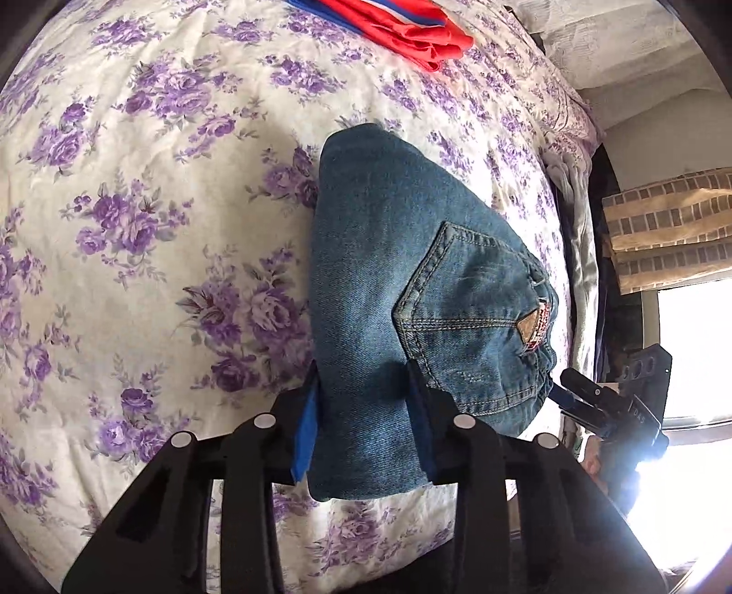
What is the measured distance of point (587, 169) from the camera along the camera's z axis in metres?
0.52

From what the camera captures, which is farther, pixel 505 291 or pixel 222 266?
pixel 505 291

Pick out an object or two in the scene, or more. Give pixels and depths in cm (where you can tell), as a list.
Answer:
- bed (137, 229): 10.1 cm
- folded jeans (410, 298): 12.4 cm
- red garment (410, 32)

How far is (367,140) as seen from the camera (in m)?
0.13

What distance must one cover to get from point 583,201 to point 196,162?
0.63 metres

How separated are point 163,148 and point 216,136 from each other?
33 mm

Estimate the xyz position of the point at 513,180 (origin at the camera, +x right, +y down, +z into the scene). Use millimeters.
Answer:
(217, -173, 337)

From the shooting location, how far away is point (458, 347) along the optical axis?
134 mm

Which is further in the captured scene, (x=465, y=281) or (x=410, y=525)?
(x=410, y=525)

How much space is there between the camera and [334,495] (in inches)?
3.84

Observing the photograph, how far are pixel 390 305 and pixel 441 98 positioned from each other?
0.926 ft

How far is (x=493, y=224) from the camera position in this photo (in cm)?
16.0

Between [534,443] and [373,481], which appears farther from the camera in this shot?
[373,481]

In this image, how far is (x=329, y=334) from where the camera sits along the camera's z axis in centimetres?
11.0

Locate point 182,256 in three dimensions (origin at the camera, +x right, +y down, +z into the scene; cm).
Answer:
(-8.8, -2.1, 11.6)

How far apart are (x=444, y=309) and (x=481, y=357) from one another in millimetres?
37

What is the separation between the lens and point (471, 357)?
5.40 inches

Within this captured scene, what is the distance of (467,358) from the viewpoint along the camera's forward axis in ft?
0.45
